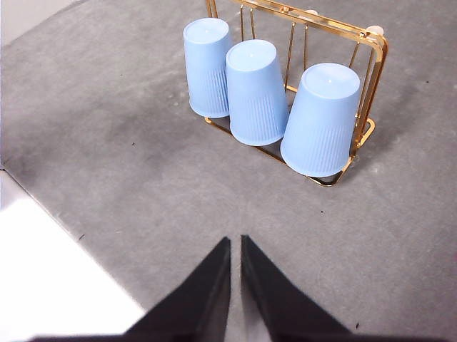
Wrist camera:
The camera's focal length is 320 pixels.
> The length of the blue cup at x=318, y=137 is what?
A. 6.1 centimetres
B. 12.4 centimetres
B
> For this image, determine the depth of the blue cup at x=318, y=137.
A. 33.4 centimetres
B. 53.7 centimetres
A
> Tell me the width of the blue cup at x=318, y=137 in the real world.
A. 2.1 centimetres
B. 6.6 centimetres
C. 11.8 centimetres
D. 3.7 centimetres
B
